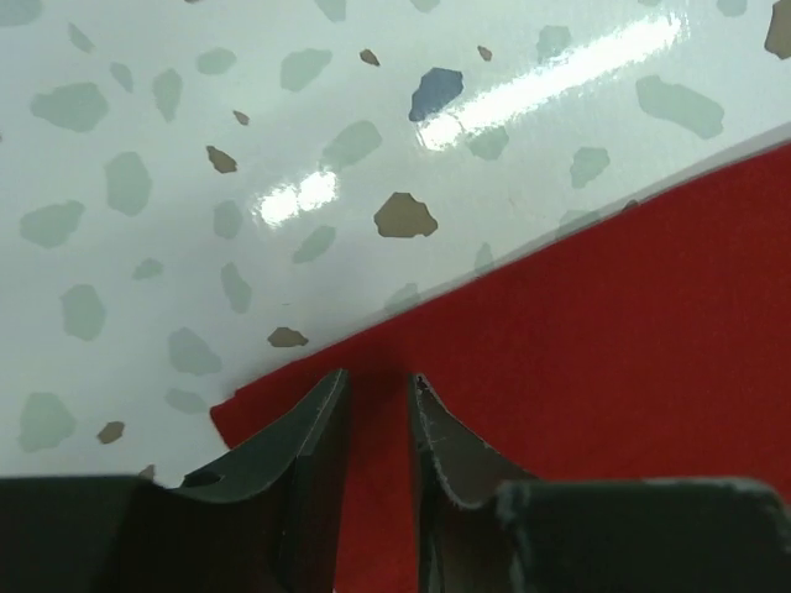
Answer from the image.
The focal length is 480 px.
Relative to my fingertips, how far to the side is the red cloth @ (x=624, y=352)? Give it in cm. A rough figure will do. Right 8 cm.
